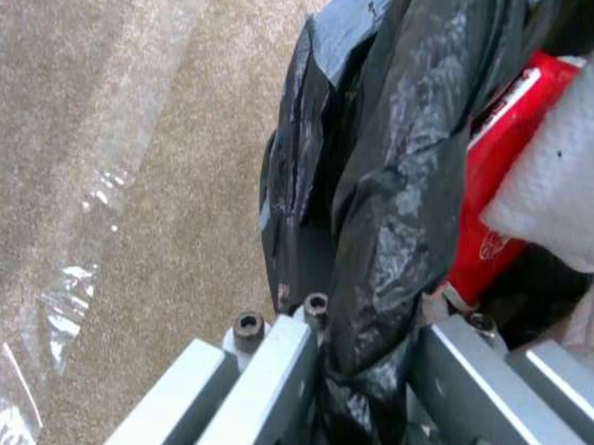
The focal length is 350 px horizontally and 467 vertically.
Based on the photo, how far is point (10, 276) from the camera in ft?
1.016

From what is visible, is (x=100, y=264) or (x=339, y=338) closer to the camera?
(x=339, y=338)

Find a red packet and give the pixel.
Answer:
(484, 184)

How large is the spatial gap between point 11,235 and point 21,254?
0.054 ft

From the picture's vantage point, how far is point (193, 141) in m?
0.382

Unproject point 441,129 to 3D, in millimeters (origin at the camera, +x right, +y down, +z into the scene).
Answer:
(32, -15, 76)

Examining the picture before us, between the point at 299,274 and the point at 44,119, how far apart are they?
35.4 cm

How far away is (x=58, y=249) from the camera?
324 millimetres

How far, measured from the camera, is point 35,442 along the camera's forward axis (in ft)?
0.939

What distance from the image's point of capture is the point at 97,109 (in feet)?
1.194

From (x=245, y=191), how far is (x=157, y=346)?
5.73 inches

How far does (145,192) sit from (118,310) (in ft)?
0.297

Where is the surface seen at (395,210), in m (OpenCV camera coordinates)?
(0.022, -0.002, 0.078)

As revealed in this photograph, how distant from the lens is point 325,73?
0.344 feet

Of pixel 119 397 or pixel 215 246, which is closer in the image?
pixel 119 397

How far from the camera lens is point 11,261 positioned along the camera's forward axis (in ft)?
1.025

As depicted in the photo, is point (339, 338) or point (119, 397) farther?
point (119, 397)

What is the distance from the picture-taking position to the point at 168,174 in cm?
36.6
